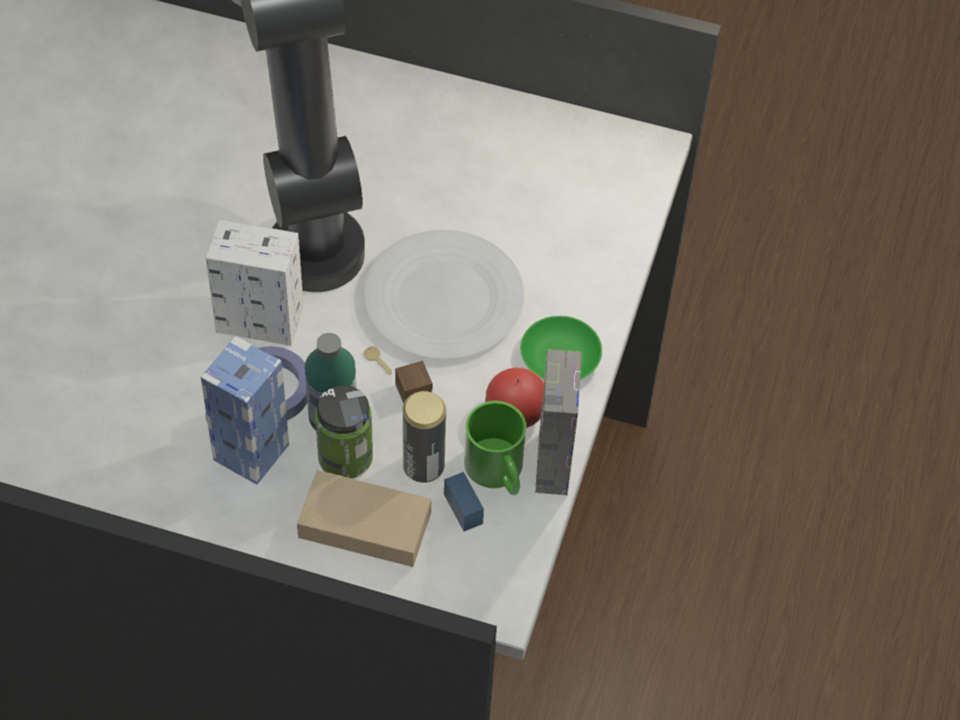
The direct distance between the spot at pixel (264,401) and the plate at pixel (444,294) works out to 0.37m.
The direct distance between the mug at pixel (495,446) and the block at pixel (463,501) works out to 0.11m.
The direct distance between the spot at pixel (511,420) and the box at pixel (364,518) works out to 0.22m.
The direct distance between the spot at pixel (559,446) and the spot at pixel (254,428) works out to 0.37m.
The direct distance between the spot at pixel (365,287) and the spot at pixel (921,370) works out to 1.31m.
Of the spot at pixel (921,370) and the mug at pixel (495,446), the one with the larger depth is the spot at pixel (921,370).
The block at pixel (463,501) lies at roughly 2.42m from the camera.
